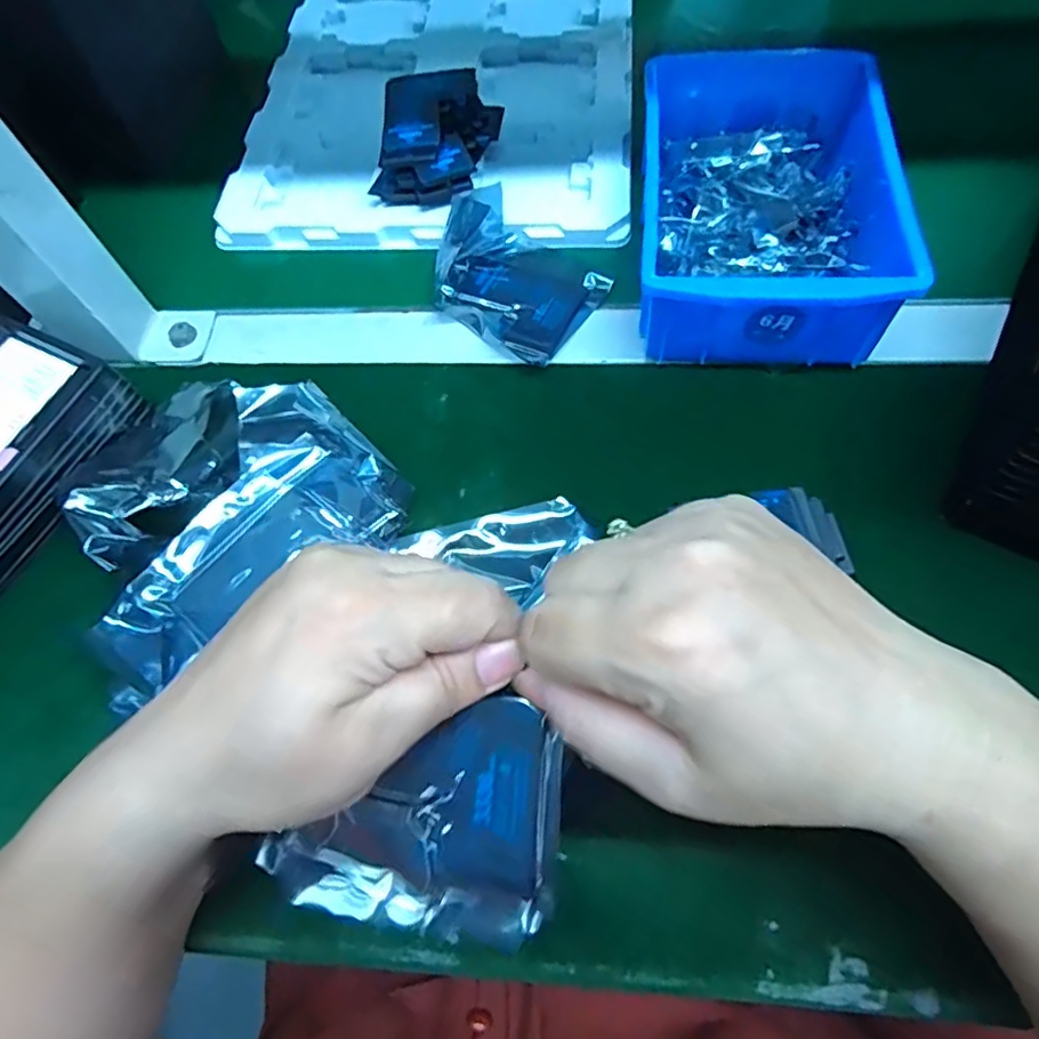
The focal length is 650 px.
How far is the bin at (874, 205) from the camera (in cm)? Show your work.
Edges: (786, 49), (786, 365)
Physical span ≈ 18.3 cm
Apparent span = 365 − 49 = 316 px
Depth = focal length × physical span / apparent span = 650 × 18.3 / 316 = 37.6 cm
